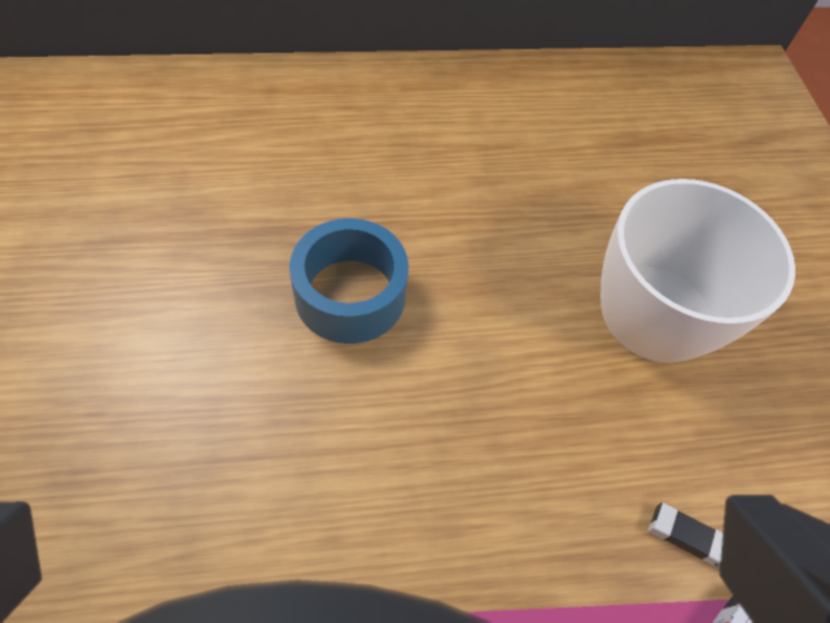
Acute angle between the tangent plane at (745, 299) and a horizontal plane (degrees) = 79°
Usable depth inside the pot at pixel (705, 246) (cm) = 9.9 cm
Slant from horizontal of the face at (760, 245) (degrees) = 86°
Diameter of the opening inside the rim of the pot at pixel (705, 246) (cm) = 13.2 cm
